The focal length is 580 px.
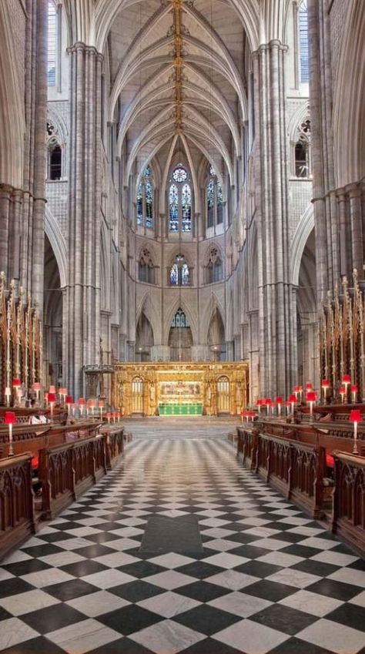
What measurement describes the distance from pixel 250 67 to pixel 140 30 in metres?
7.07

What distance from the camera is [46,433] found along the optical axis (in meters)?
7.25

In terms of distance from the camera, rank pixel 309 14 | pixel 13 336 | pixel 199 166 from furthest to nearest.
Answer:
pixel 199 166
pixel 309 14
pixel 13 336

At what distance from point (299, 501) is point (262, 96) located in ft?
78.2

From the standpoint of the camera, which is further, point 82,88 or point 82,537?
point 82,88

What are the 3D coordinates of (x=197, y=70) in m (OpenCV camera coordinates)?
(0.97, -16.57, 37.41)

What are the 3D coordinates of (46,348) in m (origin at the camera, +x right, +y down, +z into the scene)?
(-8.70, 1.38, 37.03)

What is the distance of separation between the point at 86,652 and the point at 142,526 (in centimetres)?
317

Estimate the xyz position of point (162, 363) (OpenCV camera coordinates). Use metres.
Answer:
(-1.15, 2.09, 32.72)

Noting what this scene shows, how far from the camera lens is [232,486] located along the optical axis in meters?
9.24

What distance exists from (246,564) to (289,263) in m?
23.0

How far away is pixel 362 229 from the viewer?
16.8 meters

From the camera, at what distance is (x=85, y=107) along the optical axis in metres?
27.5

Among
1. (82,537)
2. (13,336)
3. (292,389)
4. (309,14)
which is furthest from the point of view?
(292,389)

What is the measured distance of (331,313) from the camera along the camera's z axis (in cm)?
1662

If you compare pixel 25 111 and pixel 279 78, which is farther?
pixel 279 78

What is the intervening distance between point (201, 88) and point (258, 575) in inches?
1538

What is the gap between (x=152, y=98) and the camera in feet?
130

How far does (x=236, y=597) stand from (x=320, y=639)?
0.83 m

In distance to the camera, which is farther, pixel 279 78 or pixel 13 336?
pixel 279 78

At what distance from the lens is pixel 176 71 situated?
37844mm

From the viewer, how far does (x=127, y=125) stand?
128ft

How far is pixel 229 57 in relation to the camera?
34219 mm
